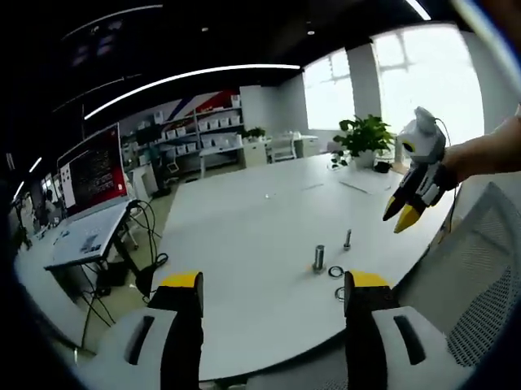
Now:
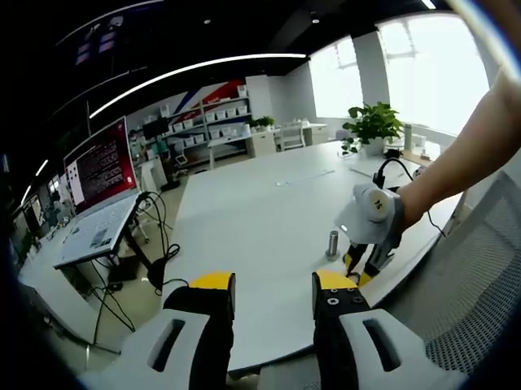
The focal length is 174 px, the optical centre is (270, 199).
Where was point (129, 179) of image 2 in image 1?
[119, 186]
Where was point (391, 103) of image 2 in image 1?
[382, 116]
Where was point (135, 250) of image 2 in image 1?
[124, 256]
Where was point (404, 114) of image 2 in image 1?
[396, 126]
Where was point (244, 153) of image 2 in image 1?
[235, 164]
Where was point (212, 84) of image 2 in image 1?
[206, 93]
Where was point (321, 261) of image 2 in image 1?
[306, 274]
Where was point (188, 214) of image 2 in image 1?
[177, 222]
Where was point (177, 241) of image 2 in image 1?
[165, 250]
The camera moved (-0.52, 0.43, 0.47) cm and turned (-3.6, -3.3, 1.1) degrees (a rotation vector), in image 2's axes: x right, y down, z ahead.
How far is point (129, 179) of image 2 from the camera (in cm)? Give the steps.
Same point in image 1: (119, 186)
Lens distortion: too large to triangulate
Depth ≈ 38.5 cm
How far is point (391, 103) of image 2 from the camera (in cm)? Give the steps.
Same point in image 1: (382, 116)
Lens distortion: too large to triangulate
Depth ≈ 171.0 cm
